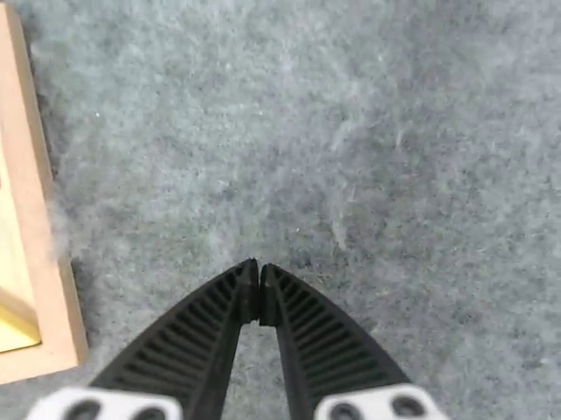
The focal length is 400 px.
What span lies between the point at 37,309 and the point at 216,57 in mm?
107

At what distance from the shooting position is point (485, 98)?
158 mm

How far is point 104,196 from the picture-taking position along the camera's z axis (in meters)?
0.144

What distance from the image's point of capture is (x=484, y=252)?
157mm

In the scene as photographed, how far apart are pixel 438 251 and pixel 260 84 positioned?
94 mm

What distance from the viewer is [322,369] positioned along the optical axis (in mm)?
85

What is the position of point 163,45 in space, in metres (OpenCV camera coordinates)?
(-0.041, -0.058, 0.146)

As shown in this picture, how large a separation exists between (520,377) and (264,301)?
0.375 feet

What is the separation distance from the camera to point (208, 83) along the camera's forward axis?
14.7 centimetres

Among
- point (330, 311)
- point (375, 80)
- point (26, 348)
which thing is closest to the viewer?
point (330, 311)

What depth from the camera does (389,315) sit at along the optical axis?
153 millimetres

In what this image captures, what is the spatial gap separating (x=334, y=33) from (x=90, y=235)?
11.7cm

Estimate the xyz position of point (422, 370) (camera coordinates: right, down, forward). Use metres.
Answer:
(0.056, 0.064, 0.154)

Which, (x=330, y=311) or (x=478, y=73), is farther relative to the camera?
(x=478, y=73)

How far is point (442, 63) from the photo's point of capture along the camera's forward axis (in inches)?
6.15

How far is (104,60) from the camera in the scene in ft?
0.473

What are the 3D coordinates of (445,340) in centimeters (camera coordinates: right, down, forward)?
(6.5, 5.3, 15.5)

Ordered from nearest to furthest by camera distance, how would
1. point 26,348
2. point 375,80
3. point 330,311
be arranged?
point 330,311, point 26,348, point 375,80

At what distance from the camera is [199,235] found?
0.480ft

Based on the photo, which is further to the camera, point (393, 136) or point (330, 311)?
point (393, 136)

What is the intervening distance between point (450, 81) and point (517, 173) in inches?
1.78

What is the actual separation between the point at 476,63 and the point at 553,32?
0.037 meters

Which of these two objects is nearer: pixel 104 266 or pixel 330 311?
pixel 330 311
